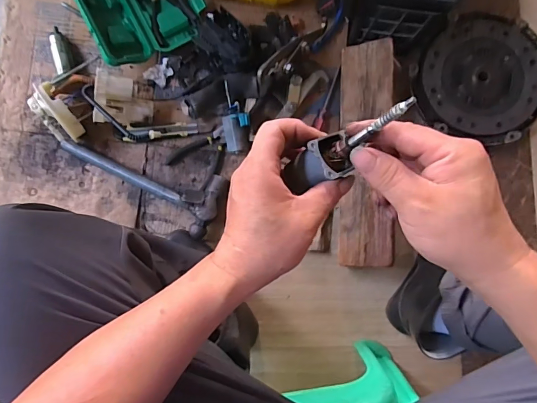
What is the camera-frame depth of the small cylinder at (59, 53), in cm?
74.9
